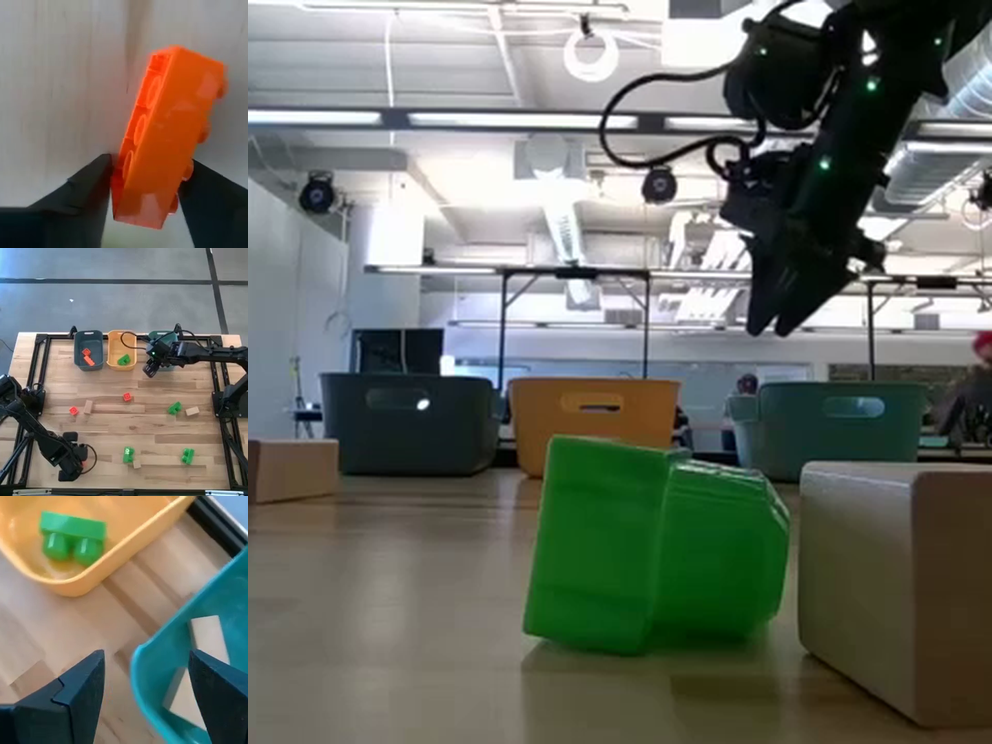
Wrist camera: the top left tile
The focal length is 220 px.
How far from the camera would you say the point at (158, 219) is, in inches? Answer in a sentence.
The point at (158, 219) lies at roughly 3.1 in from the camera.
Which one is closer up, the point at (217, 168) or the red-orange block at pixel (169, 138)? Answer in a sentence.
Of the point at (217, 168) and the red-orange block at pixel (169, 138), the shallower in depth is the red-orange block at pixel (169, 138).
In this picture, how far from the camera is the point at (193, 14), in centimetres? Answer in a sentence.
Looking through the camera, the point at (193, 14) is about 9.4 cm away.
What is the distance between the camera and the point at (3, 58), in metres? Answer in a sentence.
The range from the camera to the point at (3, 58) is 0.092 m.
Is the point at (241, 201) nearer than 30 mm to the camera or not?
Nope
